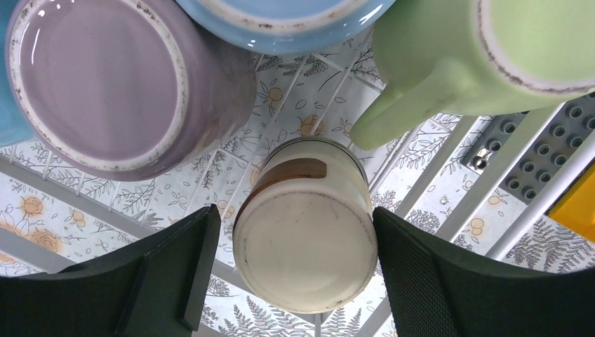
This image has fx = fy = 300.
### Suppose a robot drags the mauve mug @ (135, 88) a little to the left. Relative to the image, is that away from the centre or toward the centre?
away from the centre

### A cursor meant for the light blue mug @ (273, 27) was placed on the pale green mug @ (480, 57) by mistake. Which direction, as seen in this photo, corrects it: left or right?
left

### Suppose wrapping paper unrolled sideways across the frame reached the light blue mug @ (273, 27) first and the mauve mug @ (135, 88) second. Which edge, right or left, did it start at?
right

### To get closer to the pale green mug @ (480, 57), which way should the gripper slide sideways in the camera's view, left or right?
right

### Would turning the camera left swing it away from or toward the dish rack @ (46, 261)?
toward

